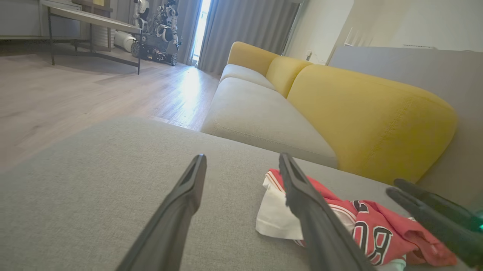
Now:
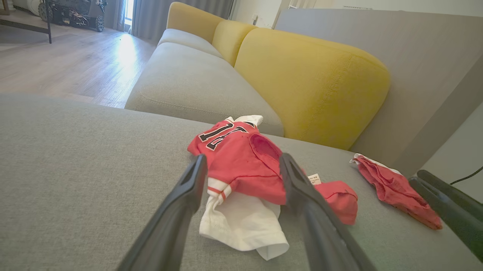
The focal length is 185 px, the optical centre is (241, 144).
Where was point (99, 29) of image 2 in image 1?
[173, 63]
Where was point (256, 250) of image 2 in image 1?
hidden
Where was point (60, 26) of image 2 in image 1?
[145, 60]
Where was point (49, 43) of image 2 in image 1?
[138, 74]
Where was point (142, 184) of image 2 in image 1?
[234, 194]
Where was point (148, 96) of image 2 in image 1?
[222, 124]
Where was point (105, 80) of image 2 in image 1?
[177, 106]
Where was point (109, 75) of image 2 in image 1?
[180, 102]
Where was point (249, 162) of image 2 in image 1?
[319, 187]
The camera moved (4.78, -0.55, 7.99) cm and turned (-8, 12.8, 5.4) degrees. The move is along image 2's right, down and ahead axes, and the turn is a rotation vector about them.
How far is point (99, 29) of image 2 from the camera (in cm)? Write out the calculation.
Match in image 1: (173, 63)
Lens distortion: too large to triangulate
Estimated depth ≈ 238.7 cm
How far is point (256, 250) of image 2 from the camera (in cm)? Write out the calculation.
Match in image 1: hidden, so can't triangulate
Estimated depth ≈ 20.6 cm
